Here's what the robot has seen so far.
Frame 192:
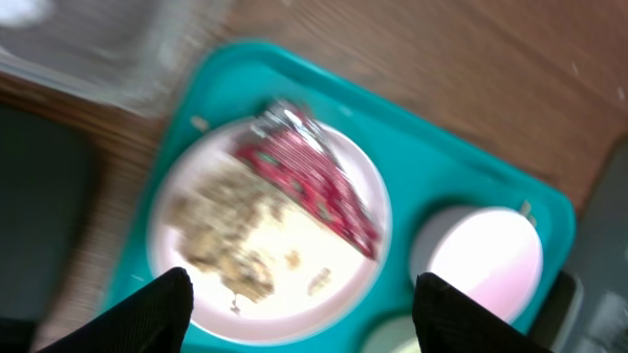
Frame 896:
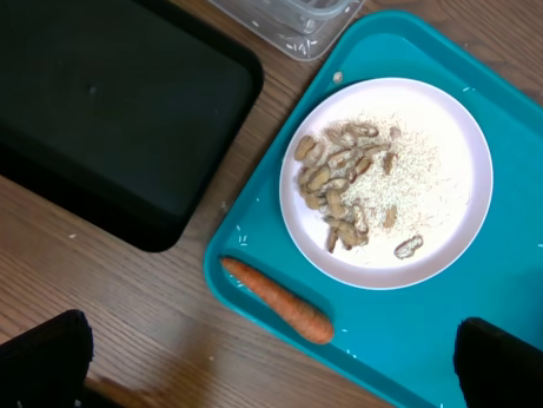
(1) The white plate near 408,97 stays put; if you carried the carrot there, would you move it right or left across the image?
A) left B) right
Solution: B) right
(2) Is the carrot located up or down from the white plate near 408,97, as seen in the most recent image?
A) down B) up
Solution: A) down
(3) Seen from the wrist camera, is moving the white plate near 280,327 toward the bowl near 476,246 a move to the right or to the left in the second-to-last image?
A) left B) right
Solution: B) right
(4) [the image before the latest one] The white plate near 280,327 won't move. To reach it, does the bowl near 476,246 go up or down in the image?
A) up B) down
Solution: B) down
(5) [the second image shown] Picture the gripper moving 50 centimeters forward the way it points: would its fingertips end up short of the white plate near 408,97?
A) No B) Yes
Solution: A) No
